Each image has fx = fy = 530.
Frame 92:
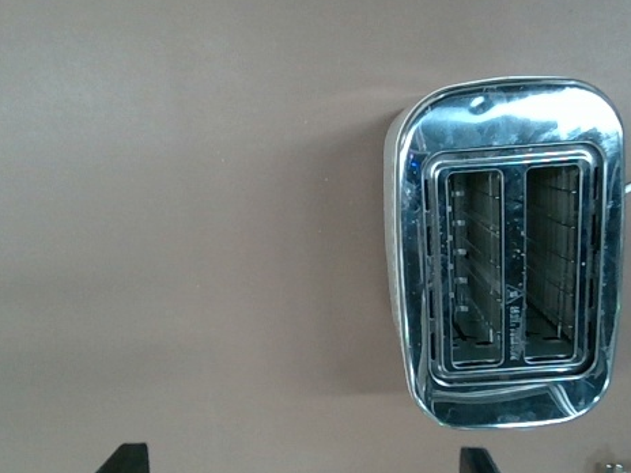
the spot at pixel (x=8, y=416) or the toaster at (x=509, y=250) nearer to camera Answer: The toaster at (x=509, y=250) is in front.
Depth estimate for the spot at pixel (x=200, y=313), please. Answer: Estimated at 56.6 cm.
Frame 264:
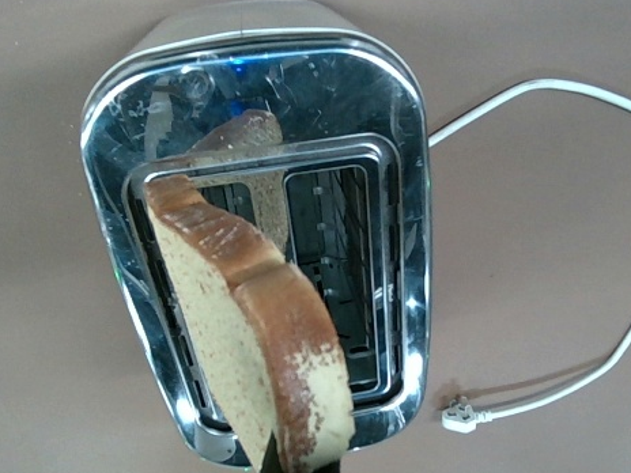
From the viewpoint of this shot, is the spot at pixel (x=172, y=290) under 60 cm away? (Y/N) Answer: Y
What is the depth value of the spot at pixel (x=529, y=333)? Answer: Around 53.7 cm.
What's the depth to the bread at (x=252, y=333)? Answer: I'd estimate 12.6 cm.
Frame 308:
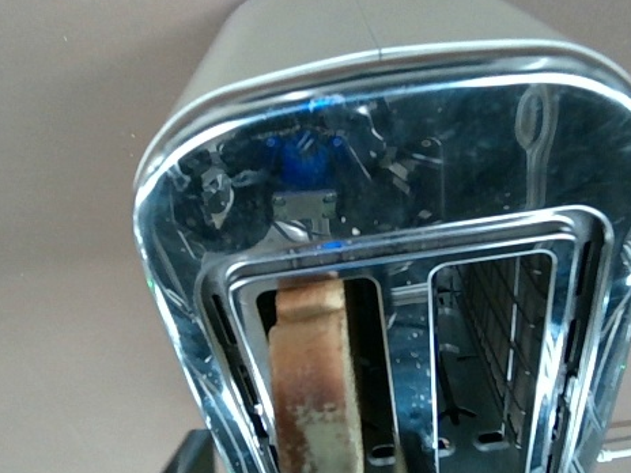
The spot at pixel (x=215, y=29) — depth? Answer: Roughly 28.6 cm from the viewpoint.
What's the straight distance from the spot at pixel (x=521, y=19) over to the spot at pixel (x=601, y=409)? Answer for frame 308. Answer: Best guess: 14.0 cm.
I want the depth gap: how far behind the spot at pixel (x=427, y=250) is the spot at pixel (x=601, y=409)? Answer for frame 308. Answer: Roughly 4.2 cm.
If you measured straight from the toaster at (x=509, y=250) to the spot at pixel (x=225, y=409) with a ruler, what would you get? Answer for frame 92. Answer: It's about 37.8 cm.
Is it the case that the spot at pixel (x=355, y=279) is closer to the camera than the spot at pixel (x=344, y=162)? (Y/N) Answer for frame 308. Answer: N
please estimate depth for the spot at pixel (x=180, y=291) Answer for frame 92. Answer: The spot at pixel (x=180, y=291) sits about 56.3 cm away.
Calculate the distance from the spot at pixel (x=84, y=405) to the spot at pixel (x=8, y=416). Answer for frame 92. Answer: About 9.2 cm apart.
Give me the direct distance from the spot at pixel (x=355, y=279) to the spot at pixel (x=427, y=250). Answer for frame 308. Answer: I'd say 2.5 cm.
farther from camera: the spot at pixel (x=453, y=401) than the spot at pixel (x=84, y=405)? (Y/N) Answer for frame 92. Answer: N
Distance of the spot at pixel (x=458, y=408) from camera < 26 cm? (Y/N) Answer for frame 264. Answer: N
